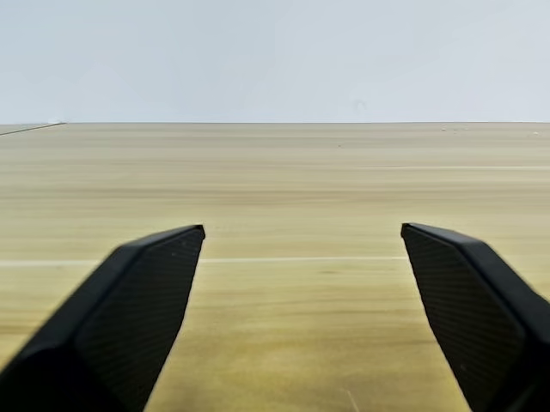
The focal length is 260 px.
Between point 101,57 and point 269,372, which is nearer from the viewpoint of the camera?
point 269,372

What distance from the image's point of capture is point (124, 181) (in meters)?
0.282

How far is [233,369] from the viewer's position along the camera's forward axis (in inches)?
4.01

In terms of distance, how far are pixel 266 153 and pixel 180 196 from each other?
16.7cm

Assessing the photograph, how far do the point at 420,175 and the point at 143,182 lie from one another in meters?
0.313

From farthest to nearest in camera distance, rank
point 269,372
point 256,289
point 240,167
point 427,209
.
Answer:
point 240,167 → point 427,209 → point 256,289 → point 269,372

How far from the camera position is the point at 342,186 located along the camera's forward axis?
0.277 meters

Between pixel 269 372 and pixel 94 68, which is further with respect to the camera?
pixel 94 68

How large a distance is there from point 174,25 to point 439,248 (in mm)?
589

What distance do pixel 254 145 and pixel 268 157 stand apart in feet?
0.244

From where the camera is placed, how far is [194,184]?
27.9cm

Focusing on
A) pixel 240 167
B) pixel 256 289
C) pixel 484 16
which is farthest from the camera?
pixel 484 16

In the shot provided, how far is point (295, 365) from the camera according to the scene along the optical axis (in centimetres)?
10.5

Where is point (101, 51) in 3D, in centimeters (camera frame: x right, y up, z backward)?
(-33.4, 31.7, -48.9)

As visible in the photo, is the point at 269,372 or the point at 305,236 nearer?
the point at 269,372

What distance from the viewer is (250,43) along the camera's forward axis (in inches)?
19.38

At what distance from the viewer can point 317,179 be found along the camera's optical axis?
29.3 cm

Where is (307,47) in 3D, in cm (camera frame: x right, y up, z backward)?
(5.4, 33.0, -49.9)

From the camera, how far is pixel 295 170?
319 millimetres

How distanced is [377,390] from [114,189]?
0.912 ft

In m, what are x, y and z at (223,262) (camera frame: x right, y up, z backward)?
(-0.035, -0.027, -0.164)

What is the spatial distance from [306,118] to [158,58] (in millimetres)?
309

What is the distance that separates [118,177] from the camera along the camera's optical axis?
29.2 centimetres
